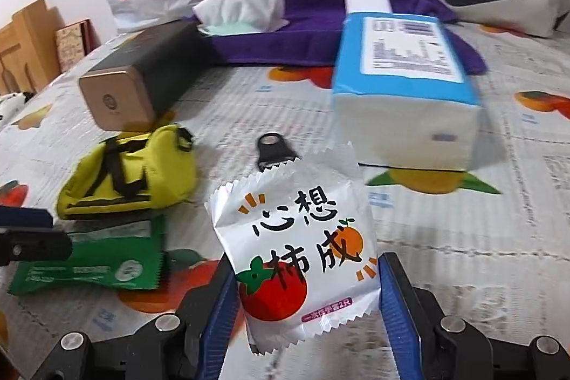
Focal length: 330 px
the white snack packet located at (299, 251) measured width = 5.0 centimeters
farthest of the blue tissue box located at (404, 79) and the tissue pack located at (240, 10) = the tissue pack
